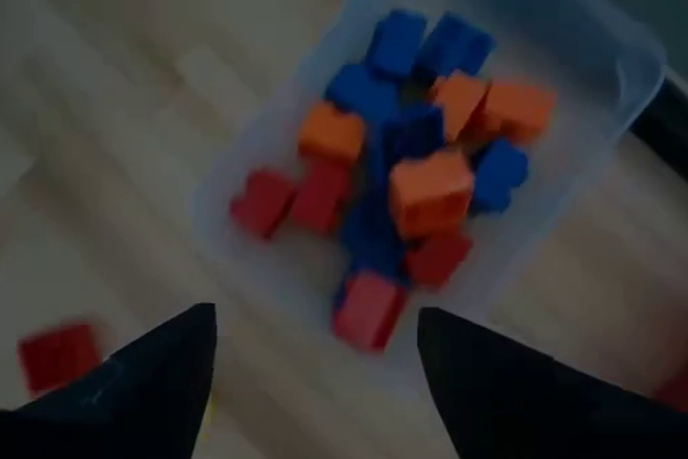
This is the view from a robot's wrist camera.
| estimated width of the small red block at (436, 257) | 1.9 cm |
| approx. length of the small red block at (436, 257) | 3.0 cm |
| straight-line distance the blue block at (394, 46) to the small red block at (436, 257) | 10.7 cm |
